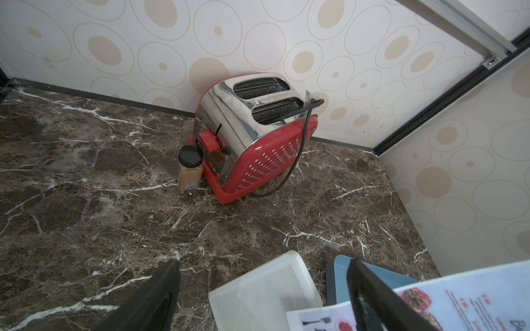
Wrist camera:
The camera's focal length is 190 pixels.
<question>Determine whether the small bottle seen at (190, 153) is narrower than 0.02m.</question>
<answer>No.</answer>
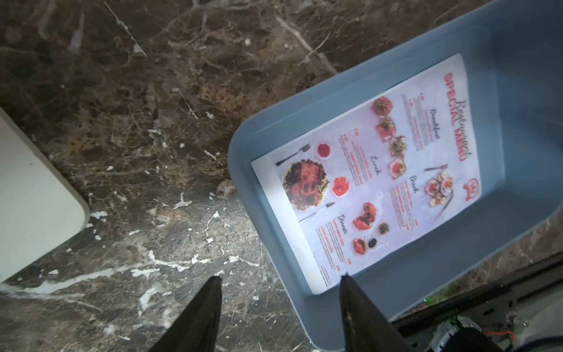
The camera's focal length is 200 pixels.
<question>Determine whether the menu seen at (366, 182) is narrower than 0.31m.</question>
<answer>Yes.</answer>
